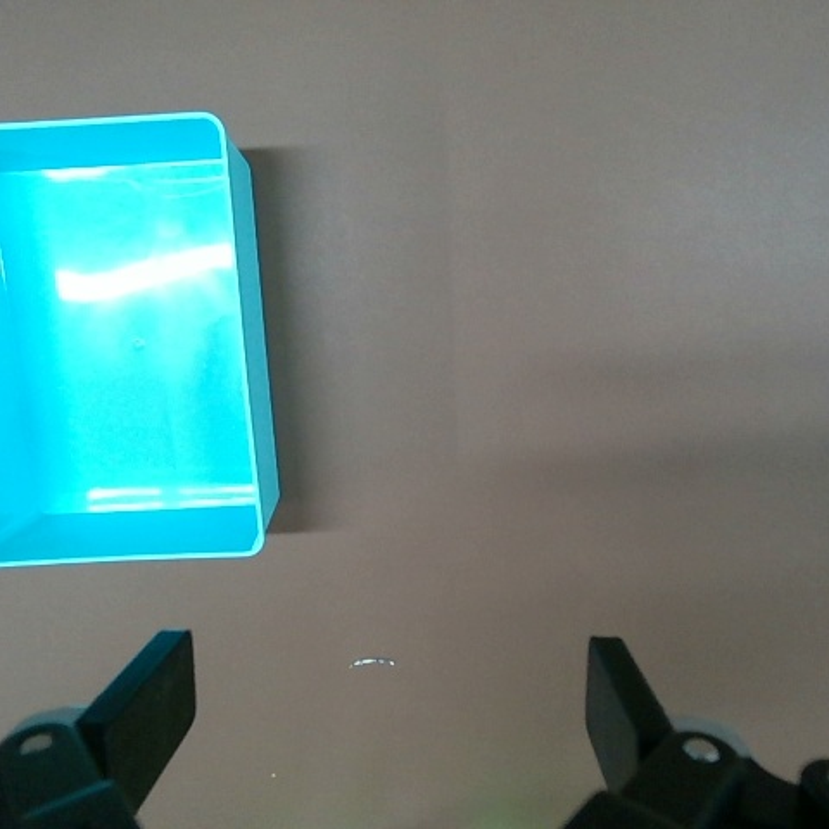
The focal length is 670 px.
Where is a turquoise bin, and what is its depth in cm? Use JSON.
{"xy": [80, 266], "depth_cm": 57.2}
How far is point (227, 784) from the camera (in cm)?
66.4
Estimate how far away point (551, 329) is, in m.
0.583
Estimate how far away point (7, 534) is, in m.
0.557
